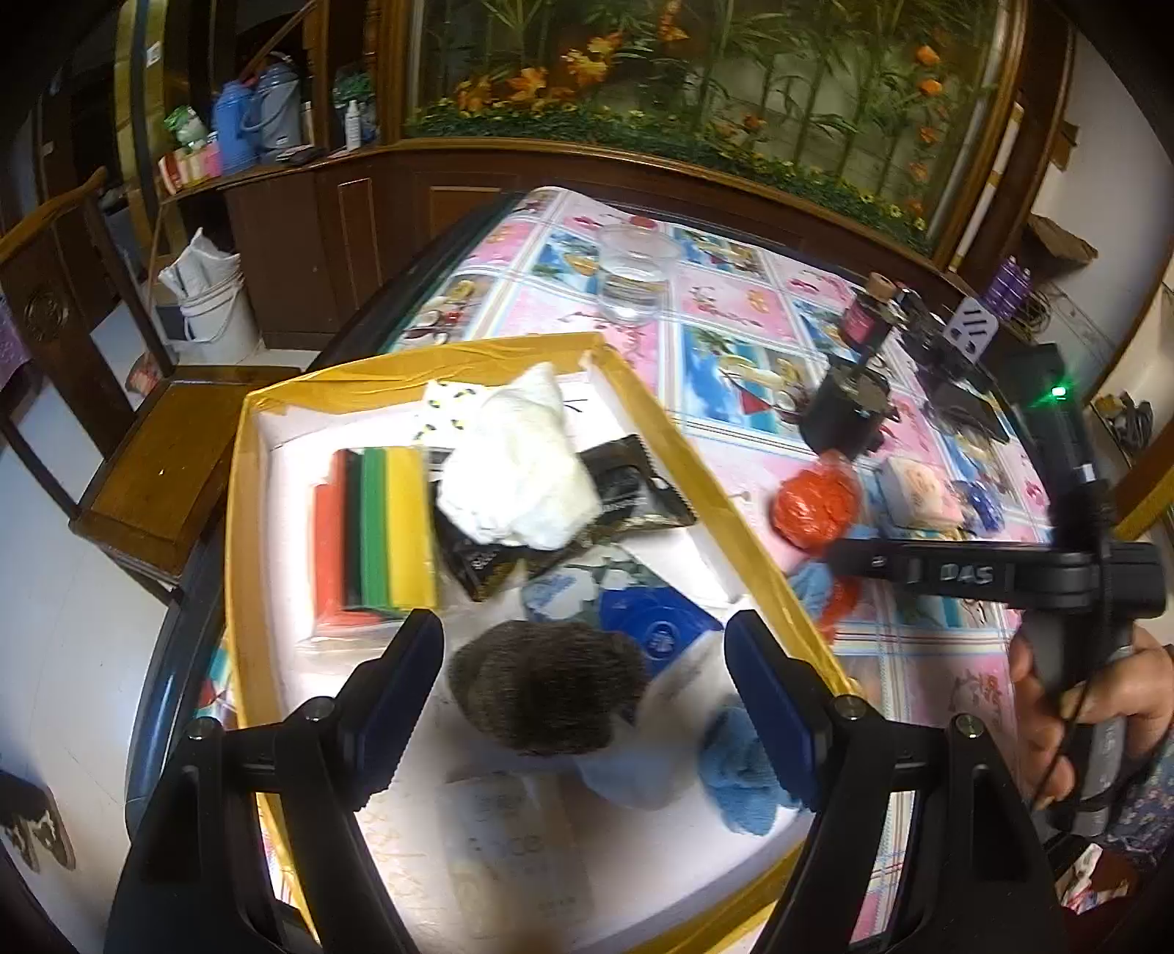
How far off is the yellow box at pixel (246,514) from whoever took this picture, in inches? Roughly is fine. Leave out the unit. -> 7
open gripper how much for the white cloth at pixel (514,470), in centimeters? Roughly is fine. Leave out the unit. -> 6
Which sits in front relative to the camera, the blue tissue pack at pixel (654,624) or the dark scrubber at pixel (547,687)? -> dark scrubber
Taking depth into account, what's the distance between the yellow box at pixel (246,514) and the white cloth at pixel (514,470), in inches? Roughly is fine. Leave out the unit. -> 5
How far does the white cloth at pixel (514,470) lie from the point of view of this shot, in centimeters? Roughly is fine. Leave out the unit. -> 18
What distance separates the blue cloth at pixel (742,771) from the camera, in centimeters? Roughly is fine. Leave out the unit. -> 14
